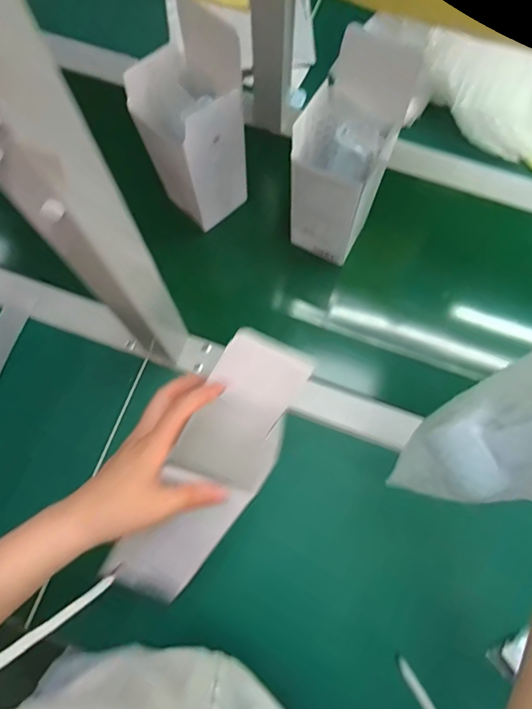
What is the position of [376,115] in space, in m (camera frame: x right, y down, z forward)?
(0.101, -0.218, 0.438)

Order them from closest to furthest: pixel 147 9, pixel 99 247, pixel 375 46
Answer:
1. pixel 99 247
2. pixel 375 46
3. pixel 147 9

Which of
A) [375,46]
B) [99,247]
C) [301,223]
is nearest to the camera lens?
[99,247]

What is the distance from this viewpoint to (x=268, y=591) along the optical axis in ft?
1.571

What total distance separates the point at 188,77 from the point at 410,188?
0.635m

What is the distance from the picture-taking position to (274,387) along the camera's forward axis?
38.1cm

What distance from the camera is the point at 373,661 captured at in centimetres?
42.3

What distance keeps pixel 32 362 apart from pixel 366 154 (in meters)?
0.418

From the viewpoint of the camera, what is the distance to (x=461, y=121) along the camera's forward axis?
1.874 ft

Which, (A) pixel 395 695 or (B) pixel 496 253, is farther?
(B) pixel 496 253

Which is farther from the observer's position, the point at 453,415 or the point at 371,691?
the point at 371,691

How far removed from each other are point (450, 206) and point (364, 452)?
0.656 metres

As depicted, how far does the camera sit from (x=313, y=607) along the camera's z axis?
461mm

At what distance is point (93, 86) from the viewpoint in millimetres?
588

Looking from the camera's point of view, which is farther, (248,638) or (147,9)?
(147,9)

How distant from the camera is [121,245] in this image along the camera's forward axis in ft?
1.078

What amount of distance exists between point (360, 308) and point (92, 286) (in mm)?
841

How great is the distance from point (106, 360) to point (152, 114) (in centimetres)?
26.6

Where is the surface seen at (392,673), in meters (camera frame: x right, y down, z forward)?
(0.109, 0.276, 0.414)

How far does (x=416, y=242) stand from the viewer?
101.4 centimetres

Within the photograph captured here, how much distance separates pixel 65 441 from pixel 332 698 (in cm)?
37.9

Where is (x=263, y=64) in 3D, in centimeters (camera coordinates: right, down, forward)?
(-0.3, -32.2, 53.1)

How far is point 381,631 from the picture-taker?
1.426 ft
